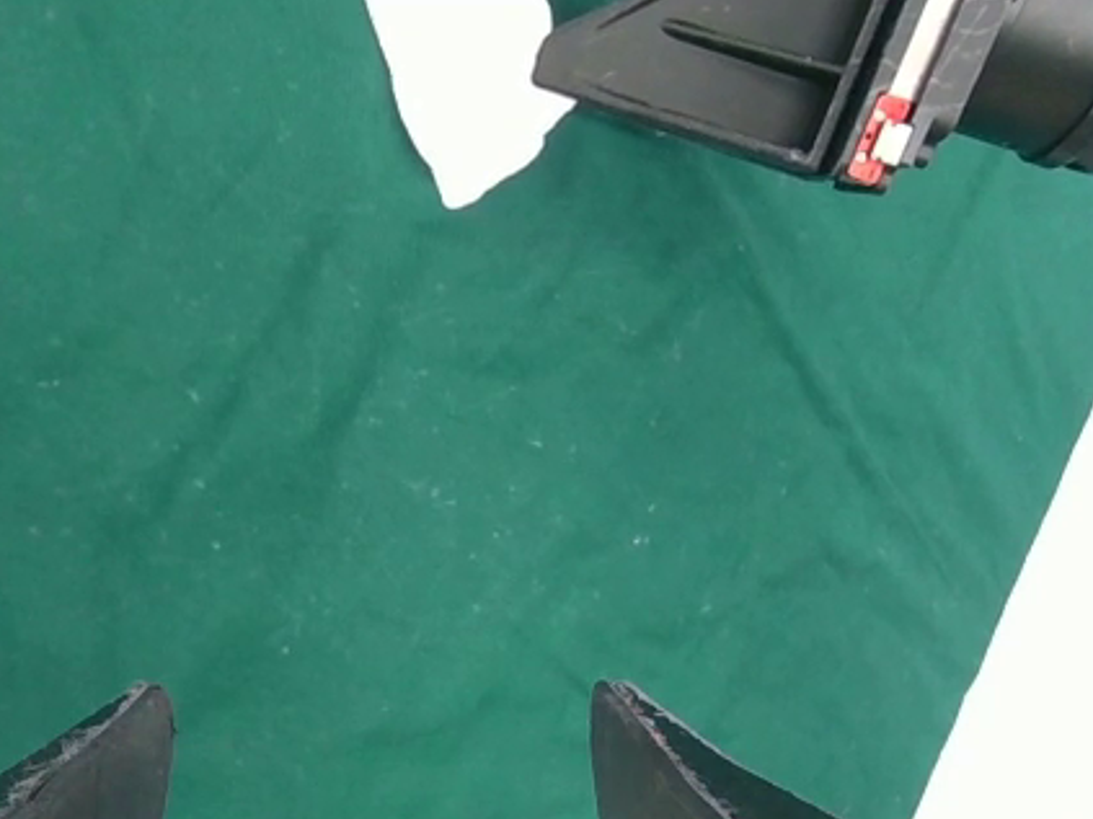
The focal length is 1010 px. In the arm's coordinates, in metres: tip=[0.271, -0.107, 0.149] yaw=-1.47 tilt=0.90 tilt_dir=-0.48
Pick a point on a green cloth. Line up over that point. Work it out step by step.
Green cloth: pixel (55, 347)
Spot straight below the gripper: (95, 567)
Error right in the picture ≈ -0.008 m
Error up in the picture ≈ 0.056 m
Picture right, in the arm's axes = (cos(yaw), sin(yaw)) = (cos(-1.47), sin(-1.47)) = (0.101, -0.995)
Picture up, in the arm's axes = (-sin(yaw), cos(yaw)) = (0.995, 0.101)
Move = error right × picture right + error up × picture up = -0.008 × (0.101, -0.995) + 0.056 × (0.995, 0.101) = (0.055, 0.014) m
Target = tip + move = (0.271, -0.107) + (0.055, 0.014) = (0.326, -0.093) m
Length of the move = √(0.055² + 0.014²) = 0.057 m
Lined up already (within 0.02 m)? 0.057 ≥ 0.02, so no
